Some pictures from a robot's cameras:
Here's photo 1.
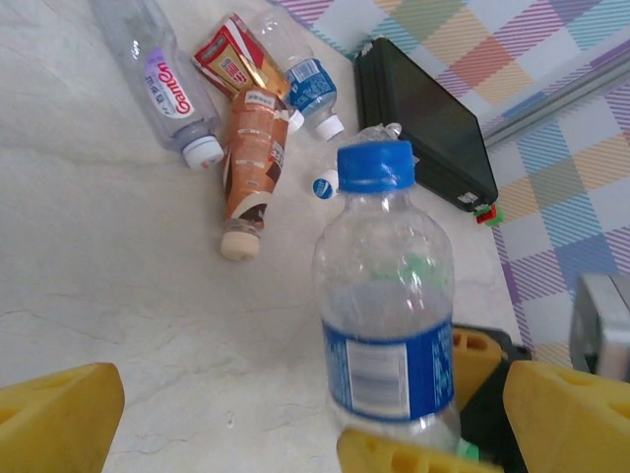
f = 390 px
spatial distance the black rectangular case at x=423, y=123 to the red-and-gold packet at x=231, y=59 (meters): 0.322
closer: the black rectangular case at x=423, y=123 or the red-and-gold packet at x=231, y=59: red-and-gold packet
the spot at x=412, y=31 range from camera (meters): 0.650
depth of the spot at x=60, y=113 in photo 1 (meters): 0.298
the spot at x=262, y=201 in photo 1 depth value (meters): 0.351
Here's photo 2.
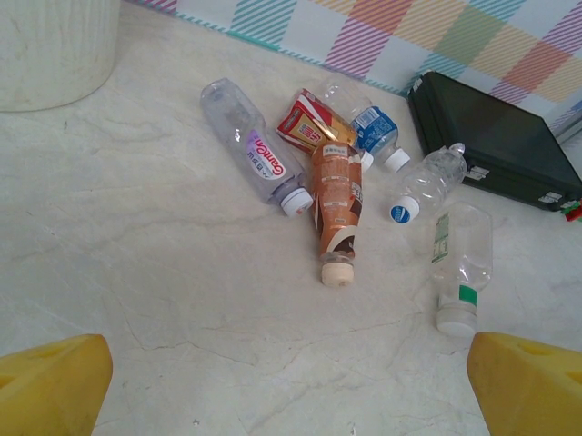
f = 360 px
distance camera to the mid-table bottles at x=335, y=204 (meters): 0.381
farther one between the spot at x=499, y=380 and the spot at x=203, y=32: spot at x=203, y=32
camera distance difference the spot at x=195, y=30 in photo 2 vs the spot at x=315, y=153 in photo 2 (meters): 0.108
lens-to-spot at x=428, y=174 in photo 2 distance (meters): 0.465
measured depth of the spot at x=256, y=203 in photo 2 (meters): 0.403
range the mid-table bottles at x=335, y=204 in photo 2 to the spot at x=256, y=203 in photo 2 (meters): 0.088
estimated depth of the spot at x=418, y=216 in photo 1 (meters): 0.162
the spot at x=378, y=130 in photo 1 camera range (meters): 0.517
